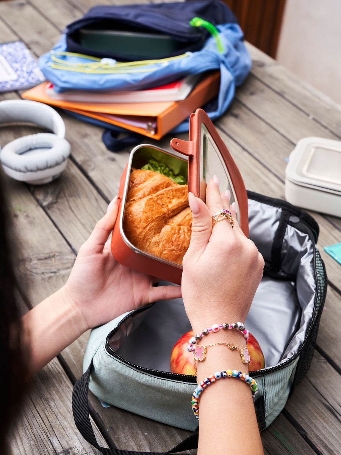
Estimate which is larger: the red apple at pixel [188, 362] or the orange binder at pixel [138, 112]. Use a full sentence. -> If the red apple at pixel [188, 362] and the orange binder at pixel [138, 112] were placed side by side, the bigger would be the orange binder.
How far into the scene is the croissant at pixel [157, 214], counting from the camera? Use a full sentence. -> The depth at the croissant at pixel [157, 214] is 0.595 m.
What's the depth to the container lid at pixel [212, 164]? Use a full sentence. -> The container lid at pixel [212, 164] lies at roughly 0.581 m from the camera.
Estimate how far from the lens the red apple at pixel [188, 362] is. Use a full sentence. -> The depth at the red apple at pixel [188, 362] is 0.554 m.
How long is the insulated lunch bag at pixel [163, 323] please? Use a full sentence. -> The object referred to as the insulated lunch bag at pixel [163, 323] is roughly 0.289 m long.
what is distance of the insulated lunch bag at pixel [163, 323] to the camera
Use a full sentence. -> The range from the camera to the insulated lunch bag at pixel [163, 323] is 0.639 m.
